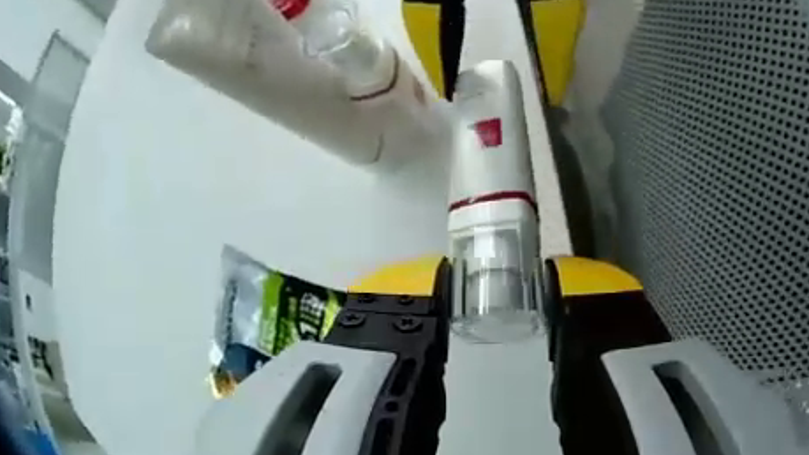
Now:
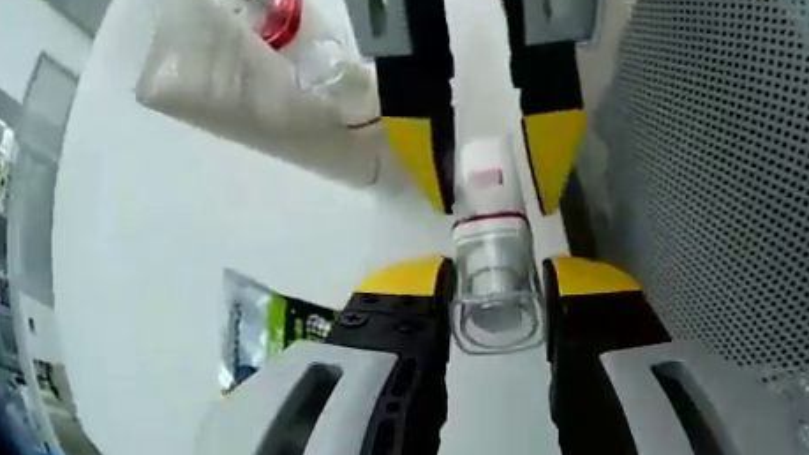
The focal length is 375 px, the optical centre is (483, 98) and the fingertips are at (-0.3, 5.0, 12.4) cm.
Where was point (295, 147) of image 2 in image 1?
[300, 116]
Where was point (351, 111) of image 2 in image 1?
[357, 82]
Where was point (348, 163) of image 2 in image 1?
[350, 137]
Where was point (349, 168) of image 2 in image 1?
[352, 143]
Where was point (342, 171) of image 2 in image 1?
[345, 146]
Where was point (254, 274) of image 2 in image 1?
[252, 251]
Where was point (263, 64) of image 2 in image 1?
[273, 30]
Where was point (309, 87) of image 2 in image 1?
[316, 53]
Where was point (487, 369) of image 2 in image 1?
[487, 366]
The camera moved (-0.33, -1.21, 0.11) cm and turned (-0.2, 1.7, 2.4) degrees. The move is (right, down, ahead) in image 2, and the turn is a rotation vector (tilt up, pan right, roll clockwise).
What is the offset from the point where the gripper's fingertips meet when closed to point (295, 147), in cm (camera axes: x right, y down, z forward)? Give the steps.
In image 1: (300, 116)
Lens distortion: too large to triangulate
Estimated depth ≈ 15.1 cm
Right of the camera ≈ -8.4 cm
Down from the camera ≈ 2.2 cm
Offset = (right, down, depth) − fingertips = (-8.4, 2.2, 15.1) − (-0.3, 5.0, 12.4) = (-8.1, -2.8, 2.7) cm
If I closed now, would that point be between the fingertips? no
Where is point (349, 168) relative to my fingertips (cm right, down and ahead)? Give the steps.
In image 1: (352, 143)
Lens distortion: too large to triangulate
Estimated depth ≈ 19.2 cm
Right of the camera ≈ -7.3 cm
Down from the camera ≈ 3.8 cm
Offset = (right, down, depth) − fingertips = (-7.3, 3.8, 19.2) − (-0.3, 5.0, 12.4) = (-7.0, -1.2, 6.8) cm
If I closed now, would that point be between the fingertips? no
